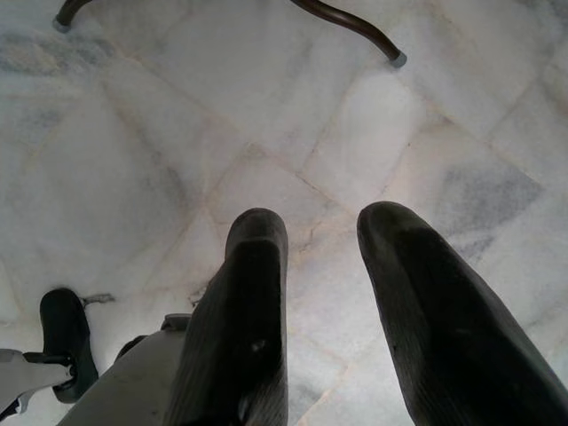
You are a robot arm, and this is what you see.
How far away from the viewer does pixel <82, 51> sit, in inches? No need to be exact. 26 in, roughly.
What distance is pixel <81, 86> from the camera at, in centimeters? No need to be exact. The camera is 65 cm from pixel <81, 86>.
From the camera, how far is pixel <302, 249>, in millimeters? 647 mm or so.
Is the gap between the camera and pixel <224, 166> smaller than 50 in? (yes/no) yes
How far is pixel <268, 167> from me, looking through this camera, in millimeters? I'd estimate 650 mm.
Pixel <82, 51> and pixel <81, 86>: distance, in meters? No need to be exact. About 0.06 m.
